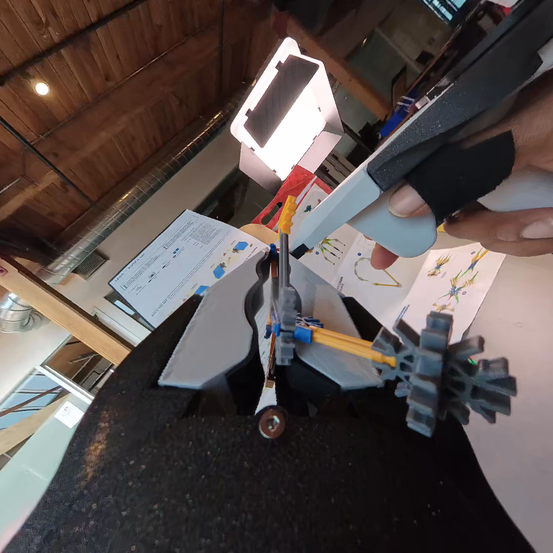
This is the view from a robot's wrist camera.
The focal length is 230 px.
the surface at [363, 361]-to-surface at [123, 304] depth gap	3550 mm
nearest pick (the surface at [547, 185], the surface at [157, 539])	the surface at [157, 539]
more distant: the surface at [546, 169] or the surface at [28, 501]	the surface at [28, 501]
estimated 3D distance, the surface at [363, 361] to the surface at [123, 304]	4312 mm
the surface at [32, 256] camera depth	2629 mm
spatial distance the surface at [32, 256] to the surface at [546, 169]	3837 mm
